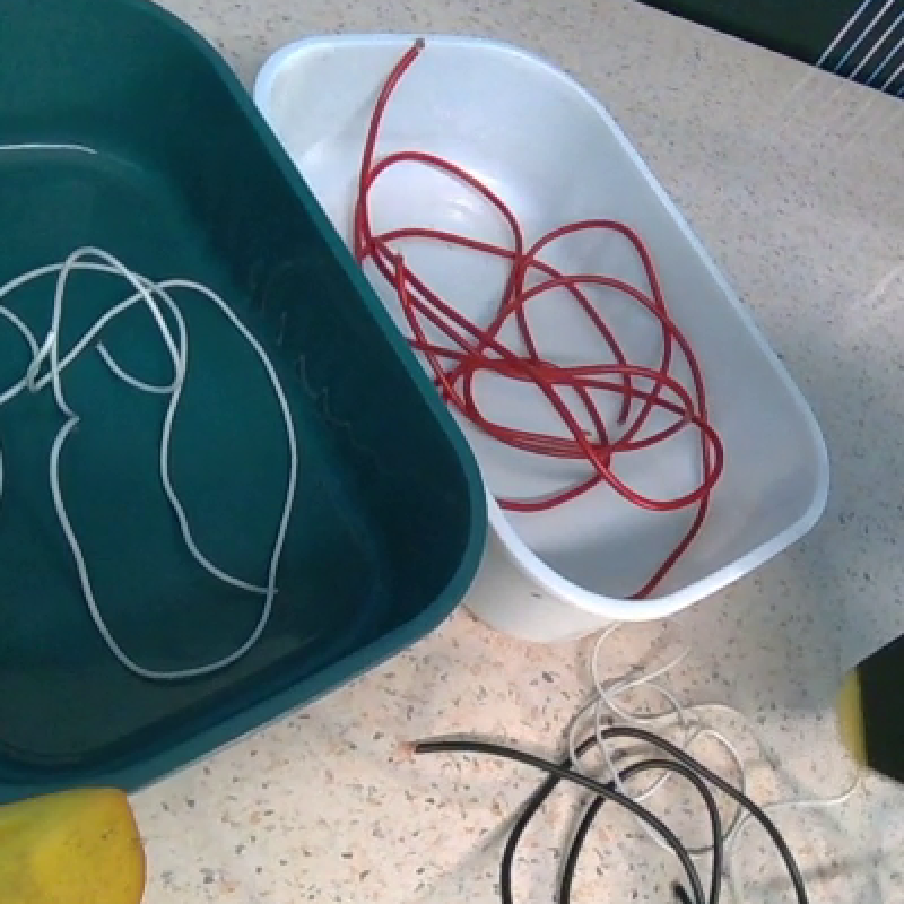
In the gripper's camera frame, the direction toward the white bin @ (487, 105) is up.
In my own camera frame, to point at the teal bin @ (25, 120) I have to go up.
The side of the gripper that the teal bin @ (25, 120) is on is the left.
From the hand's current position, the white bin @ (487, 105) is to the left.
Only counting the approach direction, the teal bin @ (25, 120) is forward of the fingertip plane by 0.259 m.
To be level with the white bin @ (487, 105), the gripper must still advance 0.359 m.
